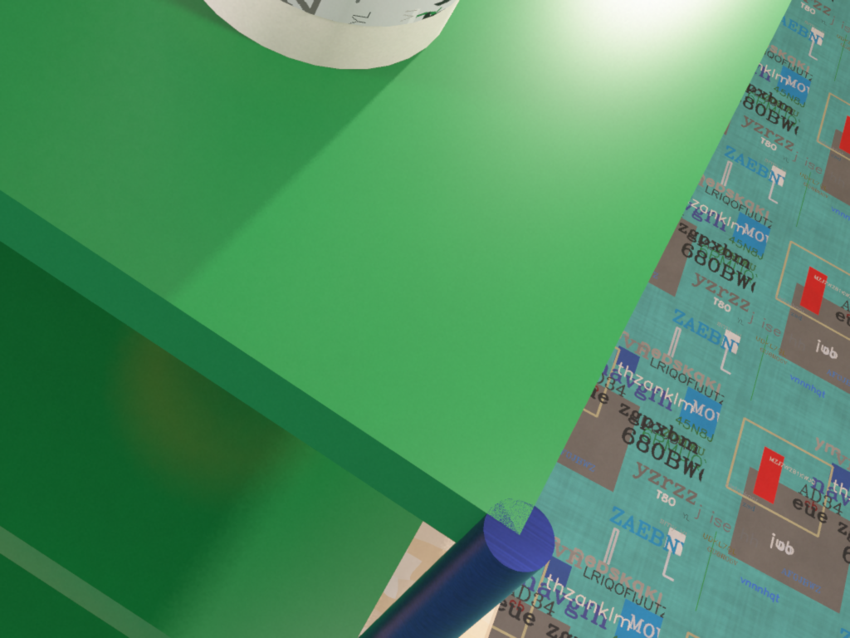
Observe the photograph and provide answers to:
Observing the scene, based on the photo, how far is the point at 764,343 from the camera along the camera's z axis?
1.931m

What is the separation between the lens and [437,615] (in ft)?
1.039

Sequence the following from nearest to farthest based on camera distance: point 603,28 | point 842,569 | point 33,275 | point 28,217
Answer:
point 28,217, point 603,28, point 33,275, point 842,569

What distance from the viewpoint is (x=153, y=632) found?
40.6cm

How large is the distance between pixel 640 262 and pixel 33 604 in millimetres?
289

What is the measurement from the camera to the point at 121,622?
411mm

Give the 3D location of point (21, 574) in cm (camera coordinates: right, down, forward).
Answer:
(-14.1, 9.0, 53.8)

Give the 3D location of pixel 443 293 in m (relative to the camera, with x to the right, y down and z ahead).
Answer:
(0.004, -0.005, 0.318)

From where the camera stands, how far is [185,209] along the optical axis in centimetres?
30.4

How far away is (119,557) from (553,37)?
0.582 feet

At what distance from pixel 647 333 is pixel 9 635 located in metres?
1.408

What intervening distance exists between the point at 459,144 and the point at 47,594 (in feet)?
0.912

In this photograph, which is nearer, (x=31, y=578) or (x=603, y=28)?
(x=603, y=28)

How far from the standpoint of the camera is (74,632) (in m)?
0.535

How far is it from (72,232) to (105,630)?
28.1cm

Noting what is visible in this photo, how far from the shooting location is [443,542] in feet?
2.048

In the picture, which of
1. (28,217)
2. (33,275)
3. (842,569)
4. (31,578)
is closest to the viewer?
(28,217)

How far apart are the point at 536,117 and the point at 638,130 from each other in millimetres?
27

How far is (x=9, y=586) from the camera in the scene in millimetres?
535

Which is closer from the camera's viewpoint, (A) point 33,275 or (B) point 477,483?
(B) point 477,483

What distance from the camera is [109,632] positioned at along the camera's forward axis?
539 millimetres

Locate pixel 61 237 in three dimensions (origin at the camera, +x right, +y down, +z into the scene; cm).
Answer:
(-7.0, -1.6, 29.3)

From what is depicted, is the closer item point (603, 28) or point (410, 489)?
point (410, 489)
